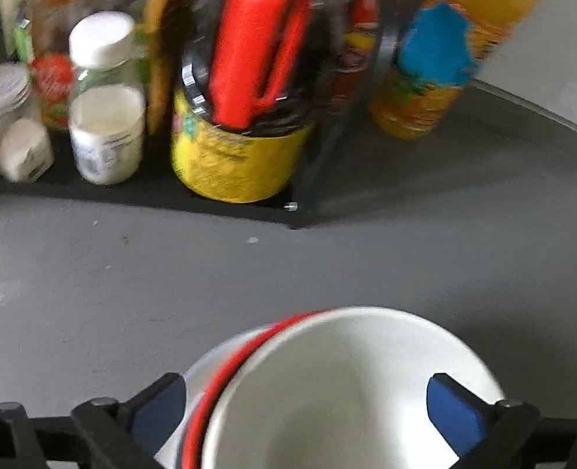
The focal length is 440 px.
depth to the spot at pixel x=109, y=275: 30.5 centimeters
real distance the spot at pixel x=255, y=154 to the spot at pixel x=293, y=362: 14.3 centimeters
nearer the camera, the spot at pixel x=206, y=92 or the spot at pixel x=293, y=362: the spot at pixel x=293, y=362
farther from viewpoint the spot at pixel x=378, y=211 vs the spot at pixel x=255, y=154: the spot at pixel x=378, y=211
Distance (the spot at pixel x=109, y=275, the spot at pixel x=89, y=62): 15.3 centimeters
